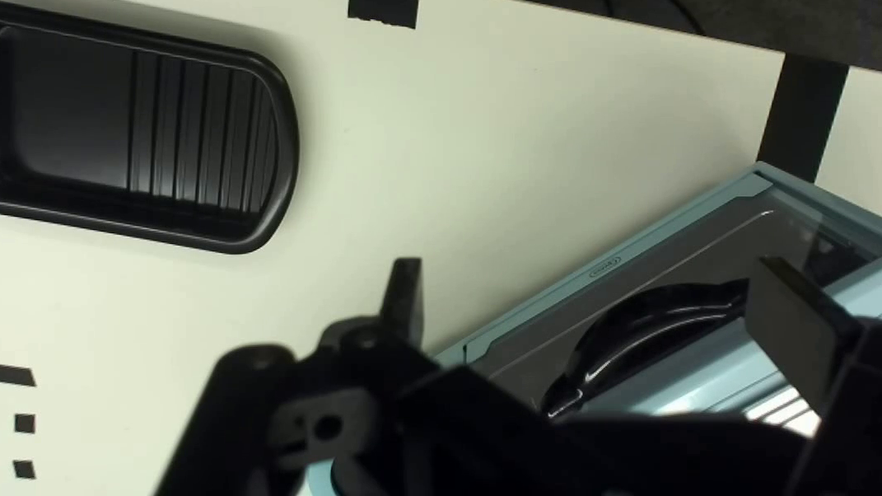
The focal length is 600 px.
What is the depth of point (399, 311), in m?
0.13
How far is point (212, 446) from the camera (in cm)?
8.8
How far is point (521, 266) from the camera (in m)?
0.49
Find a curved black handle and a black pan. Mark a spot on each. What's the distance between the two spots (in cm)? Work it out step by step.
Curved black handle: at (636, 315), depth ~ 30.8 cm
Black pan: at (134, 125), depth ~ 45.5 cm
Difference across the image ~ 35.6 cm
Depth difference = 45.5 - 30.8 = 14.7 cm
Total distance = sqrt(difference across the image**2 + depth difference**2) = sqrt(35.6**2 + 14.7**2) = 38.5 cm
